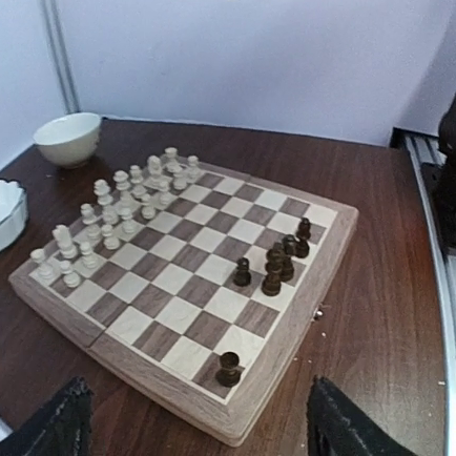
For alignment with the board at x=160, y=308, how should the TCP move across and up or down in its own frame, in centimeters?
3.5 centimeters left / 11.3 centimeters down

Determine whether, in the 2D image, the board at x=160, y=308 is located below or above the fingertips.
above

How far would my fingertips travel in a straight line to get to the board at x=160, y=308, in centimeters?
approx 21.4 centimeters

